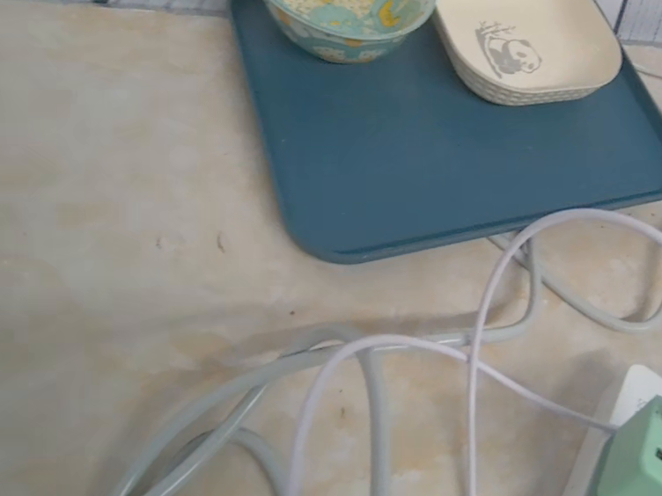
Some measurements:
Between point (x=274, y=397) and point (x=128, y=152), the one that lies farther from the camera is point (x=128, y=152).
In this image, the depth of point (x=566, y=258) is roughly 36 centimetres.
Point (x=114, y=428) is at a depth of 28 centimetres.
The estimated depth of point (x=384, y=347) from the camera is 30 centimetres.
